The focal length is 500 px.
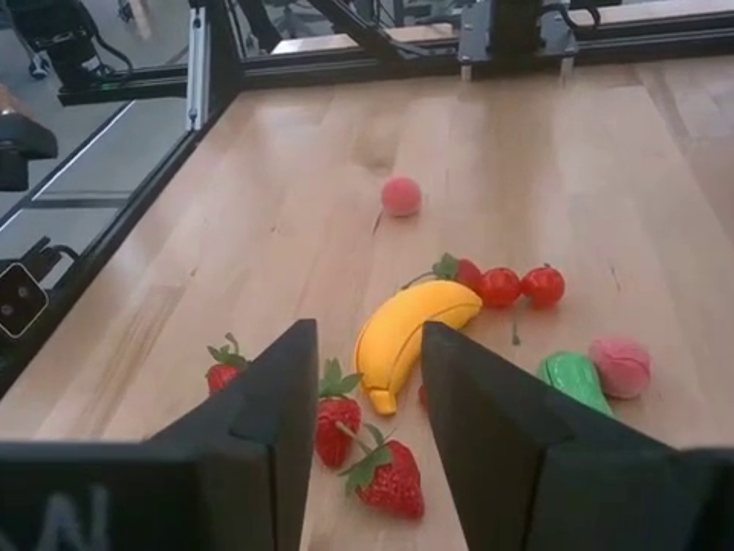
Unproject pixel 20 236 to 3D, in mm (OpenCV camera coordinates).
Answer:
(-1496, -169, 2002)

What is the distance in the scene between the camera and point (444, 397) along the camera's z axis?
9.2 centimetres

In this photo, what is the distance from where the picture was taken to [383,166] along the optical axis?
19.05 inches

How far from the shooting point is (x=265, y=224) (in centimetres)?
43.6

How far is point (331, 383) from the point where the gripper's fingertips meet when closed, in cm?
16.8

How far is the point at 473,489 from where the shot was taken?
82 millimetres

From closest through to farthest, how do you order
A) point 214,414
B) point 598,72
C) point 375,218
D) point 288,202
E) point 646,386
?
point 214,414 < point 646,386 < point 375,218 < point 288,202 < point 598,72

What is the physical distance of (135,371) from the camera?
0.326 metres

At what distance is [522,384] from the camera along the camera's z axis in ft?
0.257

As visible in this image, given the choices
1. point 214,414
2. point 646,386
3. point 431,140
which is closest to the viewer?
point 214,414

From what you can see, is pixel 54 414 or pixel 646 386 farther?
pixel 54 414

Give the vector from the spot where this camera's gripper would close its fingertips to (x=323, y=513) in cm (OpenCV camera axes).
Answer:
(-2.2, 10.1, 13.7)

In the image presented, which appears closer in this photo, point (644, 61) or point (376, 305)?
point (376, 305)

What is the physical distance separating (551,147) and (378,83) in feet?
0.846

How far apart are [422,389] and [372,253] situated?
0.441 feet

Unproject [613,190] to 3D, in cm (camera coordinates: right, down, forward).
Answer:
(19.5, -6.7, 41.2)

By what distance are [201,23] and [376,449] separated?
57.0 cm

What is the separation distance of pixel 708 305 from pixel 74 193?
8.240 feet

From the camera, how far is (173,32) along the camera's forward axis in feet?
11.057

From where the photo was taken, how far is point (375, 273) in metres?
0.373

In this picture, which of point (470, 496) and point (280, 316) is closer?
point (470, 496)

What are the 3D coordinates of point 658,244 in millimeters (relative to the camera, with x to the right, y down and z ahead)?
(201, -22, 363)

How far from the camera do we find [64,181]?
7.634 feet

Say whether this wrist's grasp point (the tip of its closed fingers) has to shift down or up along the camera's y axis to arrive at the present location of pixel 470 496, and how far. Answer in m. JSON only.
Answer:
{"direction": "down", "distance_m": 0.018}

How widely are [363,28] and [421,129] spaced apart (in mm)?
168

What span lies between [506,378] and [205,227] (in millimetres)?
405

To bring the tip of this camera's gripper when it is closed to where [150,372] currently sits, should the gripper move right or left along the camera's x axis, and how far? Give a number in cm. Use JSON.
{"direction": "left", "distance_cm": 14.7}
